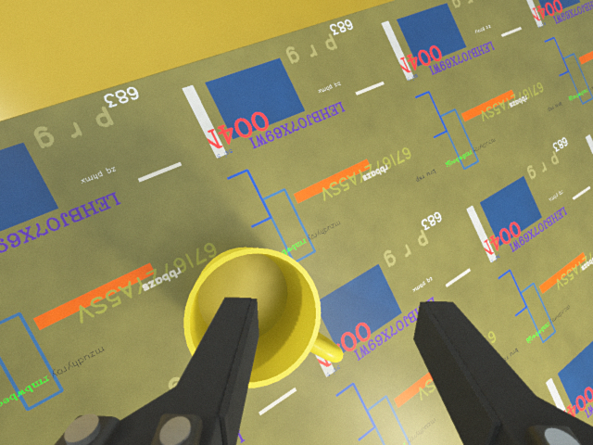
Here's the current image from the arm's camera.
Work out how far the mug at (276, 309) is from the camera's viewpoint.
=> 24.6 centimeters
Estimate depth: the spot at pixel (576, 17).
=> 37.9 centimeters
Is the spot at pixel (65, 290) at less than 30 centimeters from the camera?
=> Yes
